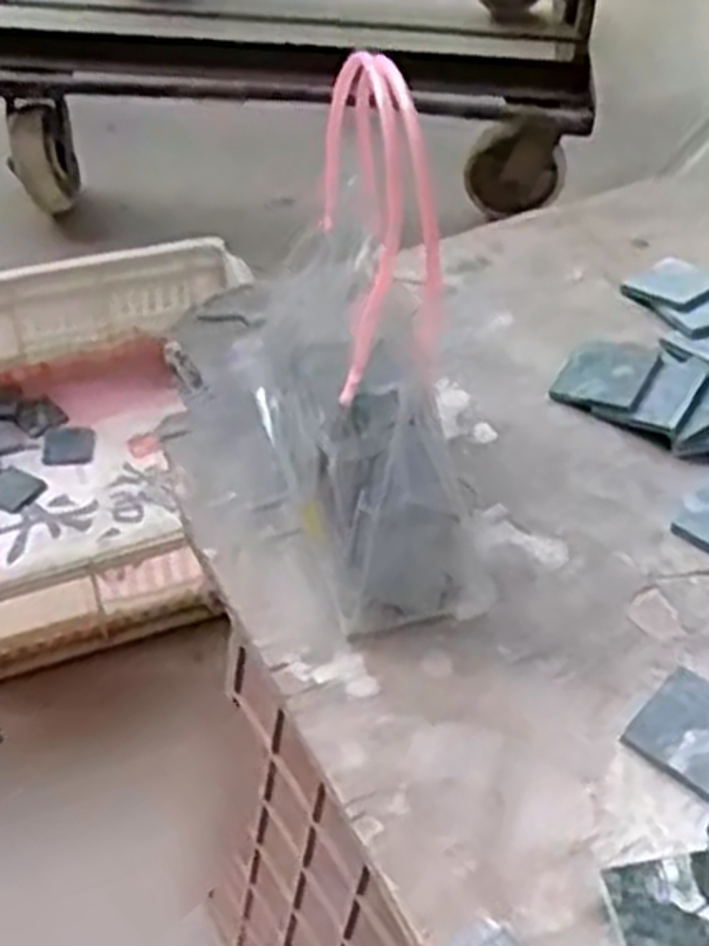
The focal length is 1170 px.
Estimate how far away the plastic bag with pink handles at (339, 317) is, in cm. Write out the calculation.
Edges: (350, 55), (424, 623)
Physical span ≈ 26.3 cm
Span in pixels = √((424 − 350)² + (623 − 55)²) = 573 px
Depth = focal length × physical span ÷ span in pixels = 1170 × 26.3 ÷ 573 = 53.7 cm
